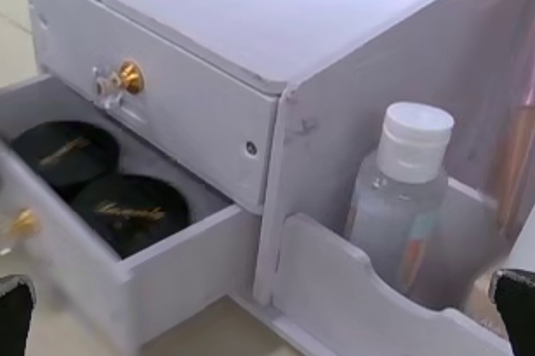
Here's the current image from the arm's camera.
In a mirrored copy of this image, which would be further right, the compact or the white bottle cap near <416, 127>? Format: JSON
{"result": "the compact"}
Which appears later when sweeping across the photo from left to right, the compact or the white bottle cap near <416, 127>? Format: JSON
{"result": "the white bottle cap"}
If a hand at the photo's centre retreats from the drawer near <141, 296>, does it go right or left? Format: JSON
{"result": "right"}
